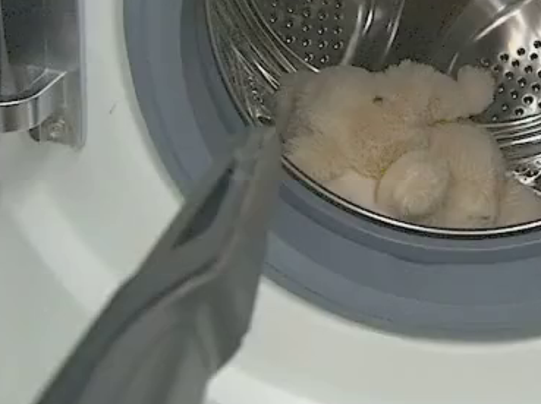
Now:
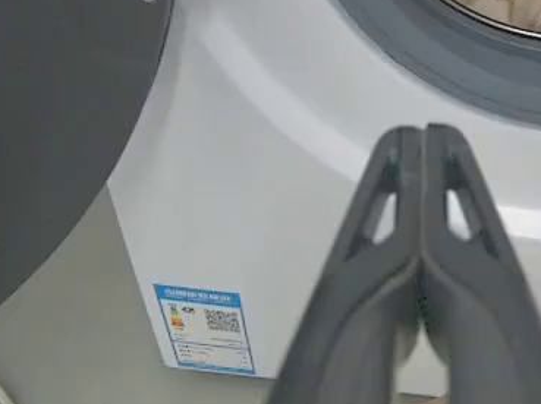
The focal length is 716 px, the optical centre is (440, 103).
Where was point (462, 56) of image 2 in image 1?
[307, 251]
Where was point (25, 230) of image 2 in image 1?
out of view
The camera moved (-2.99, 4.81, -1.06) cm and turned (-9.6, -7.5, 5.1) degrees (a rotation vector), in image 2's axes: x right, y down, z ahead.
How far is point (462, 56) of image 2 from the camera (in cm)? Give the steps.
Match in image 1: (307, 251)
Lens distortion: small
Without the rotation = (307, 251) rotated by (9.6, 7.5, -5.1) degrees = (412, 134)
Parallax in y = 134 - 56 = 78 px
Pixels from centre = 134 - 103 = 31 px
Depth = (focal length * move down - pixels from centre * move ahead) / parallax = (716 * 4.81 - 31 * (-1.06)) / 78 = (3443.96 - (-32.86)) / 78 = 3476.82 / 78 = 44.6 cm
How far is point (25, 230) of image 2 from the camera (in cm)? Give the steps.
Match in image 1: out of view, so can't triangulate
Estimated depth ~ 36.7 cm
